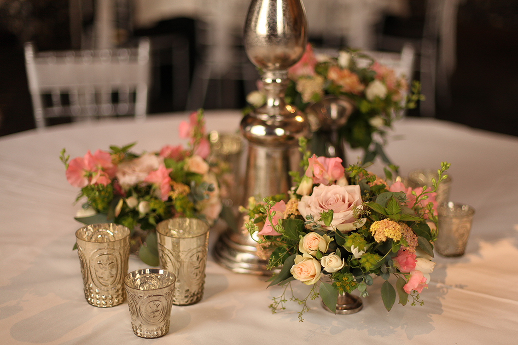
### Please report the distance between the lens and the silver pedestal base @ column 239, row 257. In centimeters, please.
104.6 centimeters.

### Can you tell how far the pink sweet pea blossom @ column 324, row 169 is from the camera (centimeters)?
92.0 centimeters.

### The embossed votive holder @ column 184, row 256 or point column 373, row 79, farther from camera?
Point column 373, row 79.

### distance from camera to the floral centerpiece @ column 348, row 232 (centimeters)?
87.5 centimeters.

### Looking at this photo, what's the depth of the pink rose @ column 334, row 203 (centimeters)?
86.3 centimeters.

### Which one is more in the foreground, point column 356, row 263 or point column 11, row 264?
Point column 356, row 263.

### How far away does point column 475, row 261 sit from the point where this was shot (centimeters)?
106.7 centimeters.

